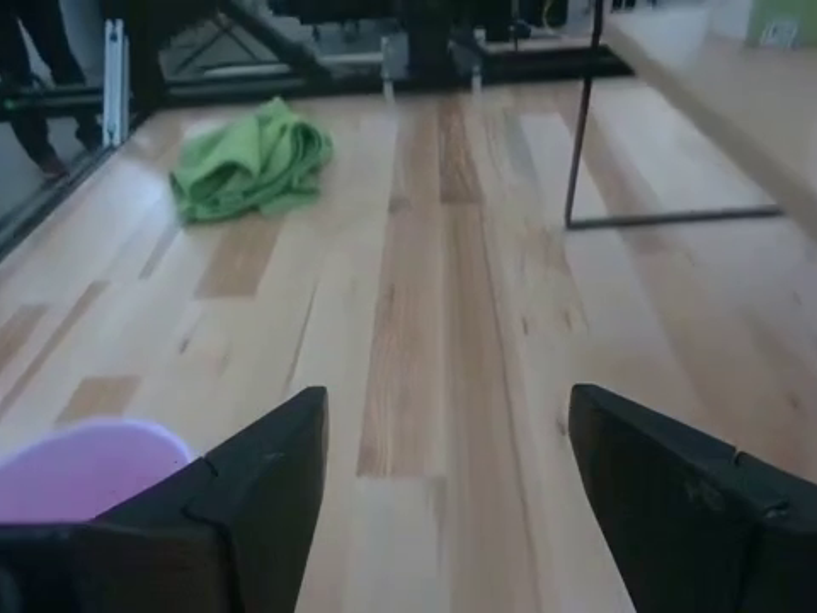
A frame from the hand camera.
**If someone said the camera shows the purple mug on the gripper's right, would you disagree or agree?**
disagree

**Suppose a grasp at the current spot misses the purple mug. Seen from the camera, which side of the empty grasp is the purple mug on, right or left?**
left

